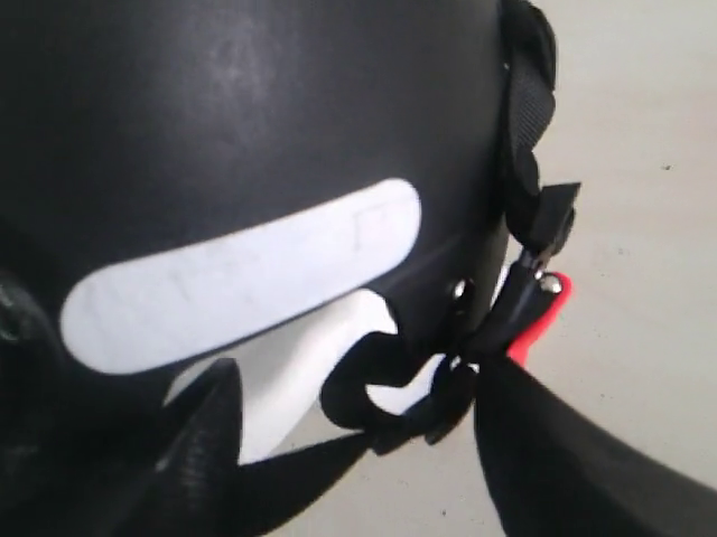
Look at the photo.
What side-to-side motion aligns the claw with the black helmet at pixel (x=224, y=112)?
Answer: left by 0.02 metres
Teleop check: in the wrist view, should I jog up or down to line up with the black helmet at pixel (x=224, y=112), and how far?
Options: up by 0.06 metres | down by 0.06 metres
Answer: up by 0.06 metres
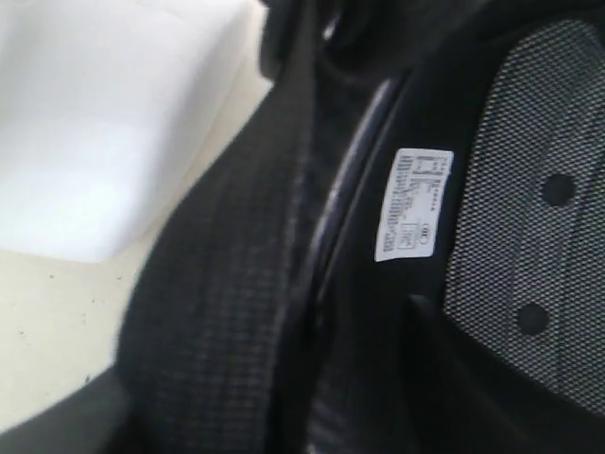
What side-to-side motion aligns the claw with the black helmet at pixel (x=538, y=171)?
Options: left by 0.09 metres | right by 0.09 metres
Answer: right by 0.09 metres
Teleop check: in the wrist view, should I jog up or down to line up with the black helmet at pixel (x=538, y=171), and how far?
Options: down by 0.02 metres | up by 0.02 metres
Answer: up by 0.02 metres
